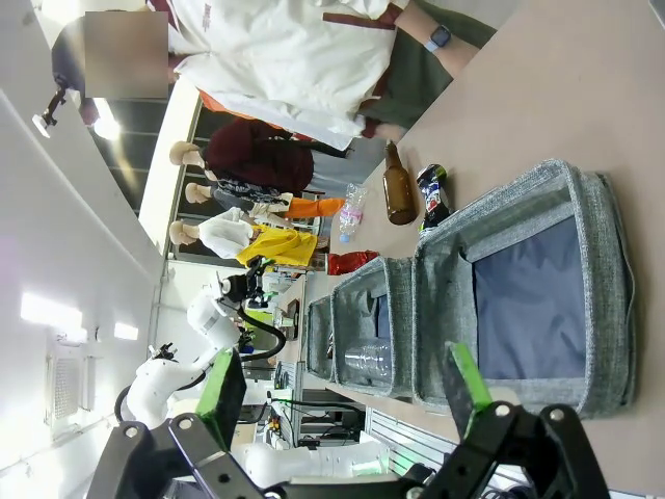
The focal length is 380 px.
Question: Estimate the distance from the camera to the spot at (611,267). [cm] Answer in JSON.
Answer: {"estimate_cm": 24.2}

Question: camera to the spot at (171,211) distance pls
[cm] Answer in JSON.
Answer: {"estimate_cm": 553.6}

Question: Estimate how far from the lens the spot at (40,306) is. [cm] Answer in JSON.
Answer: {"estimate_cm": 206.9}

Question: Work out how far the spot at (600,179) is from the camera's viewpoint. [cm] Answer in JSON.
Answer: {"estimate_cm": 26.8}

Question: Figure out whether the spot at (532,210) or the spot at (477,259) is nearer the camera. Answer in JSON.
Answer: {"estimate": "spot at (532,210)"}

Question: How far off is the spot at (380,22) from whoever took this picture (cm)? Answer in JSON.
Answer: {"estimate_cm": 64.7}

